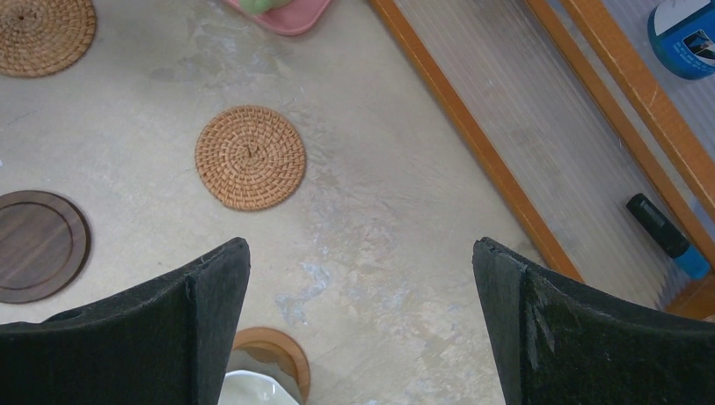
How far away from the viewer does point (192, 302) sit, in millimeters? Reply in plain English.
In camera coordinates, point (192, 302) has a depth of 100 mm.
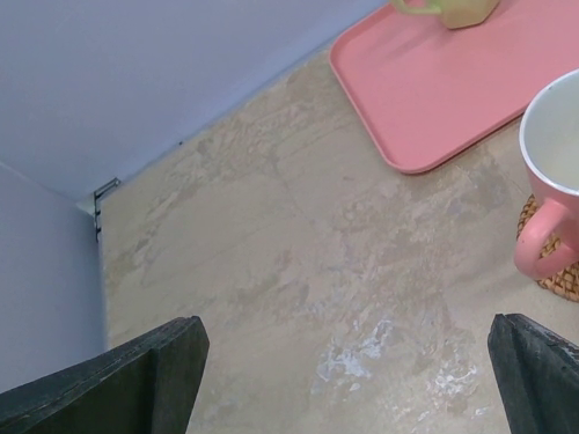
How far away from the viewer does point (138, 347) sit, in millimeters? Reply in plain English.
In camera coordinates, point (138, 347) has a depth of 119 mm.
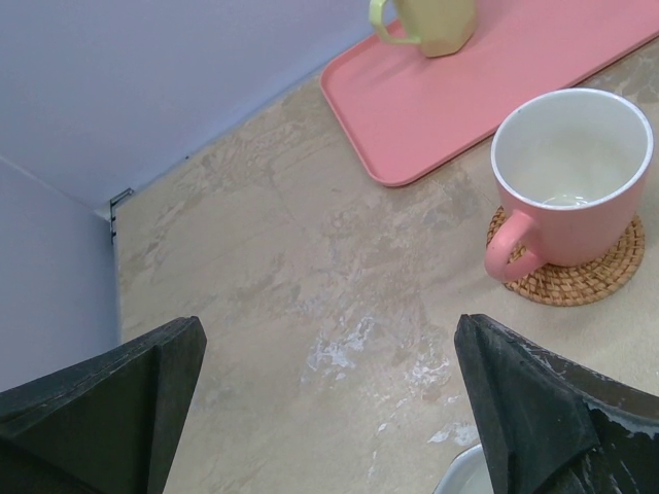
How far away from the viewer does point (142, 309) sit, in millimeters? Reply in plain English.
In camera coordinates, point (142, 309) has a depth of 494 mm.
